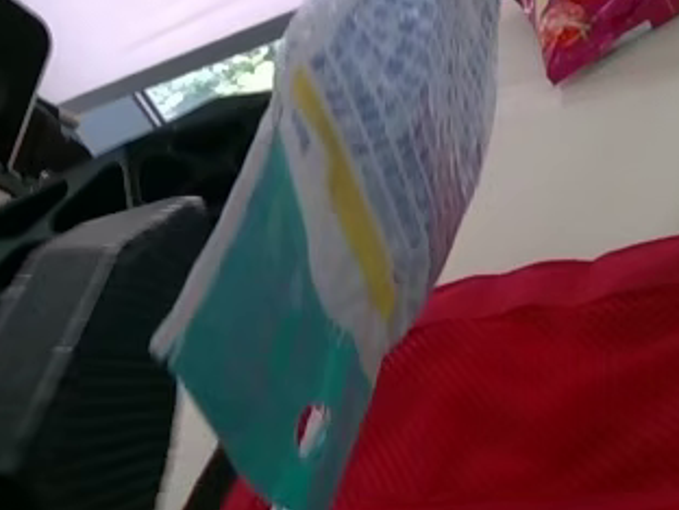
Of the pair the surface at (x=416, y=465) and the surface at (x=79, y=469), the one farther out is the surface at (x=416, y=465).
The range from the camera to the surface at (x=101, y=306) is 7.5 cm.
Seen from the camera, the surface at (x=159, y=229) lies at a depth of 9.4 cm.
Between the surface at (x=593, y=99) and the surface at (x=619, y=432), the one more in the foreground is the surface at (x=619, y=432).
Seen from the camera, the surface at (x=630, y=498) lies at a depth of 25.5 cm.
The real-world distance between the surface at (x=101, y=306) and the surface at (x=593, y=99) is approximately 45.8 cm.
